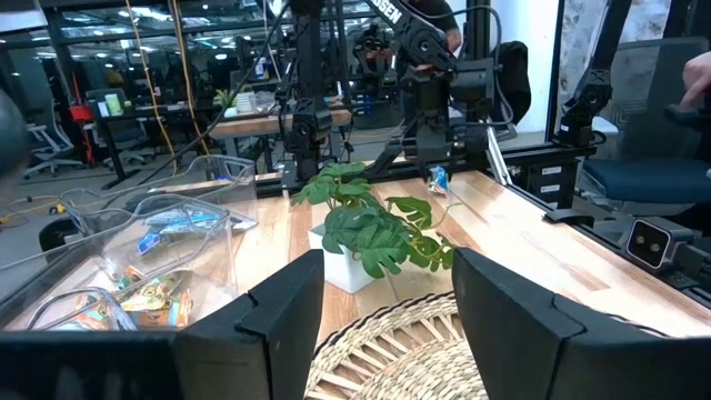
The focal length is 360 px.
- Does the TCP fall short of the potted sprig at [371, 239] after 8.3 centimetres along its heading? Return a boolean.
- True
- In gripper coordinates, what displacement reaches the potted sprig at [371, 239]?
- Right: 0.1 centimetres, down: 8.9 centimetres and forward: 20.5 centimetres
